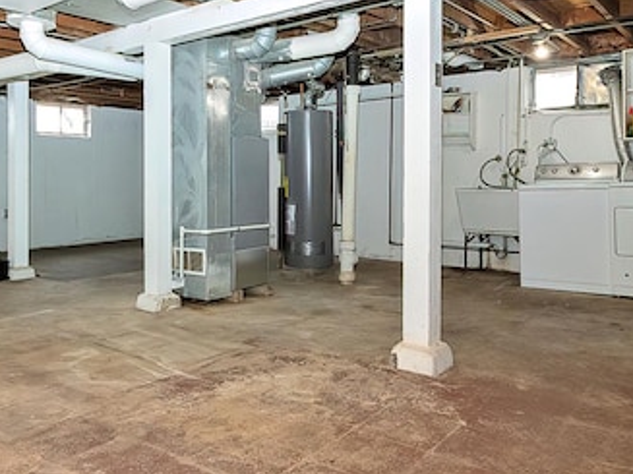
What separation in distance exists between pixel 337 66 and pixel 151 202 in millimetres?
3200

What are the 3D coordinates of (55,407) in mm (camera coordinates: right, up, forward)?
(-1194, -775, 2555)

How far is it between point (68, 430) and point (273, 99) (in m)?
6.60

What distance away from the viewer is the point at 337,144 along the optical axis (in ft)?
24.5

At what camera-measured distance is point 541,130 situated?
673 centimetres

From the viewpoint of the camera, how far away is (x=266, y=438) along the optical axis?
2.34 metres

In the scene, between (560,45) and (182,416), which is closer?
(182,416)

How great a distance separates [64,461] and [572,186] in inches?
192

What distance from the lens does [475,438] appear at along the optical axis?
2.42 meters

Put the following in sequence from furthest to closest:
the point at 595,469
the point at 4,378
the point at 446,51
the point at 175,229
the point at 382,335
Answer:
the point at 446,51, the point at 175,229, the point at 382,335, the point at 4,378, the point at 595,469

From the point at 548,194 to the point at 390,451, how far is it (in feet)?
13.2

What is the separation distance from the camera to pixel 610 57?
6.37 meters

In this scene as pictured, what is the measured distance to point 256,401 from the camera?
2.72 metres

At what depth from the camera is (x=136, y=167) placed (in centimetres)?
982

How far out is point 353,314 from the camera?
15.0 feet

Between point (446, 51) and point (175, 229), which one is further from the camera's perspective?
point (446, 51)

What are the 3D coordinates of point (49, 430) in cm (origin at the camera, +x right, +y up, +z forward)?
(-111, -80, 232)

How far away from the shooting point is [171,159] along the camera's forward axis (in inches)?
183

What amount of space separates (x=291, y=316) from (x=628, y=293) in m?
2.98

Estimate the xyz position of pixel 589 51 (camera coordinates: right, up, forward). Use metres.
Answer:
(2.74, 1.90, 6.28)

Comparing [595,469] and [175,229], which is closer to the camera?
[595,469]

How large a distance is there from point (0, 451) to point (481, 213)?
5.42 m

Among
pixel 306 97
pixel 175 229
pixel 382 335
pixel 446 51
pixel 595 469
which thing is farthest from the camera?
pixel 306 97
